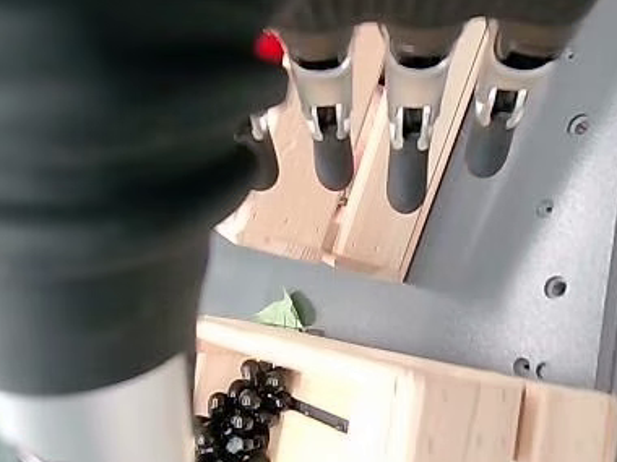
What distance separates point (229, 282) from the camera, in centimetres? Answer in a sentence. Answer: It's 61.7 cm away.
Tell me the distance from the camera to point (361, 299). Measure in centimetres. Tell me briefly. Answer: Looks like 40.9 cm.
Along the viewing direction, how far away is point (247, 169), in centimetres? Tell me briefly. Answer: Close to 6.6 cm.
